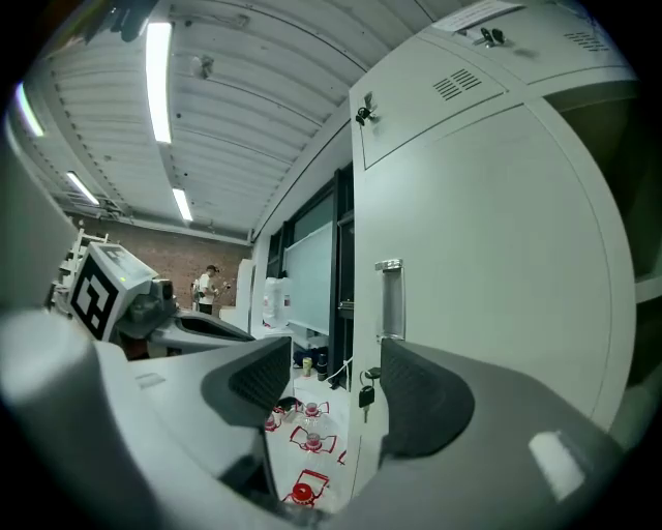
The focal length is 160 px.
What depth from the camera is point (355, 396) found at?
0.631 ft

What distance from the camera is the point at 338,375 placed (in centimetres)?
119.1

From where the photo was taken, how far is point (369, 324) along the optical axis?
202 millimetres

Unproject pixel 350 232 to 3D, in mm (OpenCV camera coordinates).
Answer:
(154, -287, 1468)

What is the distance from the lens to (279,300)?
51.53 inches

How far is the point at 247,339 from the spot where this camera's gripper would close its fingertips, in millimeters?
89

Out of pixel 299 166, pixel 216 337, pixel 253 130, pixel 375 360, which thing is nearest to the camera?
pixel 216 337

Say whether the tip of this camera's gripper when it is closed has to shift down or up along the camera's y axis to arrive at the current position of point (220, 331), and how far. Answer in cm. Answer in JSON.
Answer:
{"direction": "down", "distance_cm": 2.1}

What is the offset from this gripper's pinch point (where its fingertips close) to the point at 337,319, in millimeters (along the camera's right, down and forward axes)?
(39, 433, 1178)

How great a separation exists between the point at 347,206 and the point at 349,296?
0.917m

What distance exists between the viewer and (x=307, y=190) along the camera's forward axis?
2.106 meters

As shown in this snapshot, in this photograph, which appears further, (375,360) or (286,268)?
(286,268)

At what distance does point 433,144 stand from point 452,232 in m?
0.126

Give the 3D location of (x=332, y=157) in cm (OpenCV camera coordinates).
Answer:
(-1.6, -115.3, 153.1)

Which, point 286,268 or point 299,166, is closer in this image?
point 299,166

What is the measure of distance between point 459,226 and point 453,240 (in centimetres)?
1.6

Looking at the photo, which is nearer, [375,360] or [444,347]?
[444,347]

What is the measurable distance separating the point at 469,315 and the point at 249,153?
95.88 inches

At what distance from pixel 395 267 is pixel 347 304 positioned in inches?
43.51

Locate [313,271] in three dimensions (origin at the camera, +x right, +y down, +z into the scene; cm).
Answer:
(-24.5, 11.4, 189.0)

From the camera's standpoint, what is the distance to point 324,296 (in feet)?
5.327

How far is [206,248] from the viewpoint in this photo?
11.469 ft

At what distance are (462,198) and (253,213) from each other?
3747mm

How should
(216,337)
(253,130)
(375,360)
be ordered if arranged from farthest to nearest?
(253,130) > (375,360) > (216,337)

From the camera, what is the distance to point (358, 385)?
0.194 meters

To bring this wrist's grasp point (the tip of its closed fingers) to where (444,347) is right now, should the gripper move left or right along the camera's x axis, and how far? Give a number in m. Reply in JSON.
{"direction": "right", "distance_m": 0.115}

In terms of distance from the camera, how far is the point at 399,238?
18.7 cm
